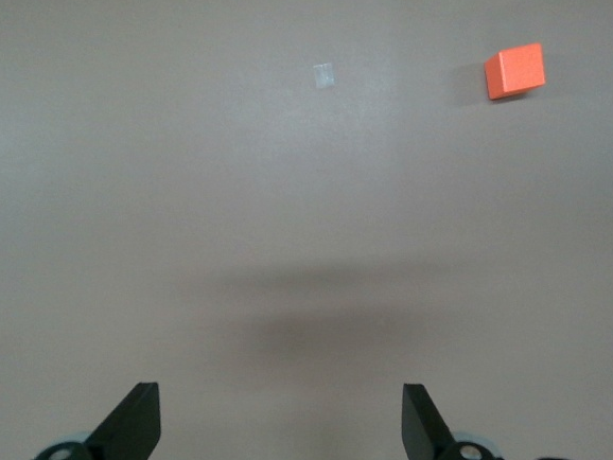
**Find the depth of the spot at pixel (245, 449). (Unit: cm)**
Maybe 62.7cm.

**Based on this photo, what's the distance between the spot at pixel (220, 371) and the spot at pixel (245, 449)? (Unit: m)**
I'd say 0.134m.

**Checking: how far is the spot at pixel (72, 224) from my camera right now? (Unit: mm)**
595mm or so.

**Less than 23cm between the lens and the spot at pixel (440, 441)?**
yes

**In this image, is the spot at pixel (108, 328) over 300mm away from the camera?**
yes

